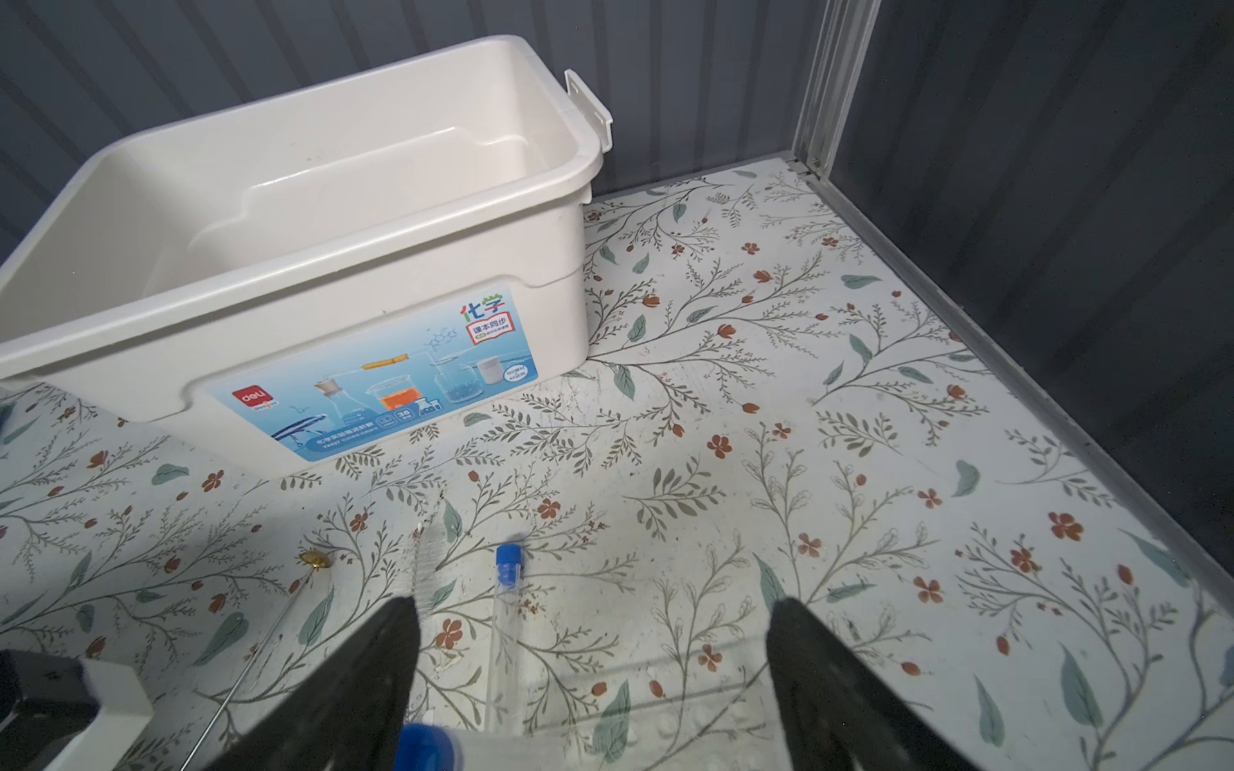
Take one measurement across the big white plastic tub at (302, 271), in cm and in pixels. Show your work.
True size ≈ 26.0 cm
Opposite edges: (264, 100), (360, 446)
Size in pixels = sqrt((360 - 264)^2 + (446 - 100)^2) = 359 px
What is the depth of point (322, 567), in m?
0.29
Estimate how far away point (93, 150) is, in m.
0.41
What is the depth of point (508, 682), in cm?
24.2
